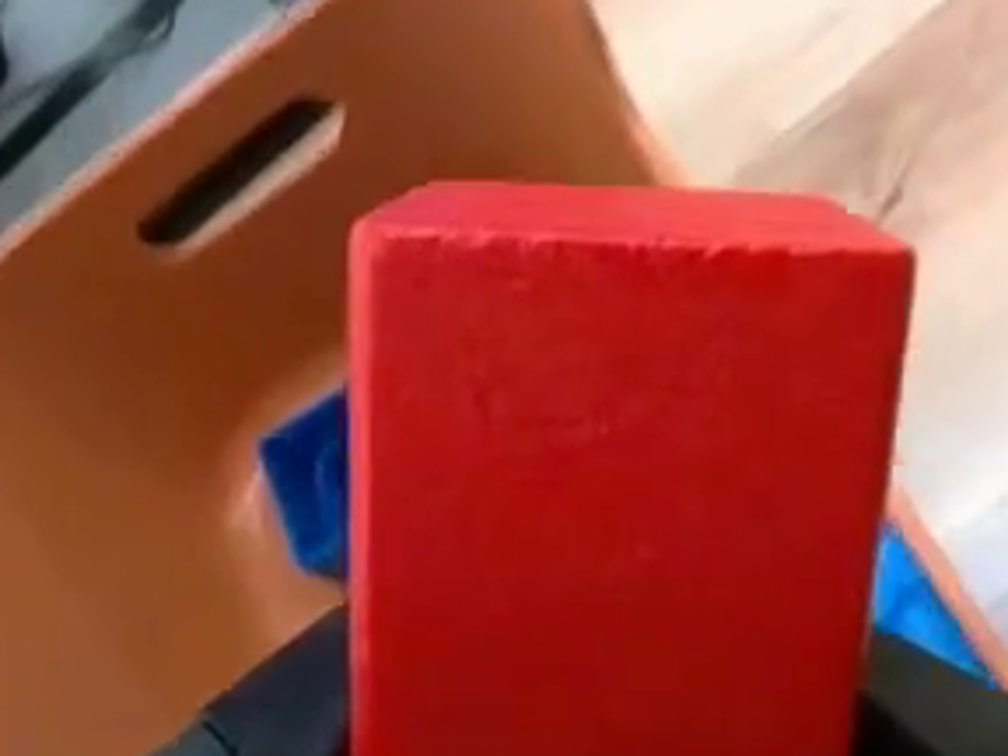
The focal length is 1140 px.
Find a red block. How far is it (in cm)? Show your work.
Location: (631, 348)
Edges: (355, 619), (862, 619)
Size in the image = 862 - 355 = 507 px
Physical size ≈ 3.0 cm
Distance = focal length * physical size / size in the image = 1140 * 3.0 / 507 = 6.7 cm
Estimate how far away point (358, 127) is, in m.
0.215
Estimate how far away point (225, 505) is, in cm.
25.3
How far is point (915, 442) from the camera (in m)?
0.209
